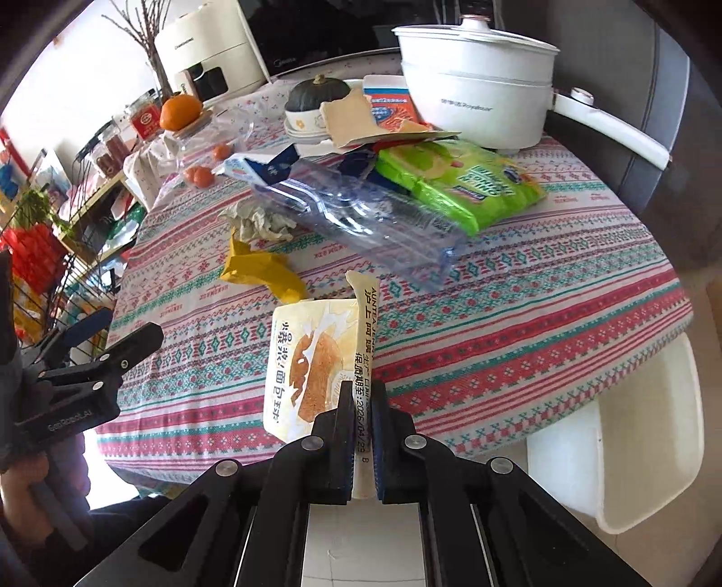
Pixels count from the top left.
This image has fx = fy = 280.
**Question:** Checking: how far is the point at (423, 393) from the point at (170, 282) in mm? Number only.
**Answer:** 340

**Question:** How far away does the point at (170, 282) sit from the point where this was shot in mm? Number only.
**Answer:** 308

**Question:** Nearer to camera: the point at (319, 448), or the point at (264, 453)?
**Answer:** point at (319, 448)

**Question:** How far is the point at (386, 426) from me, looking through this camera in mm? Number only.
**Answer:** 85

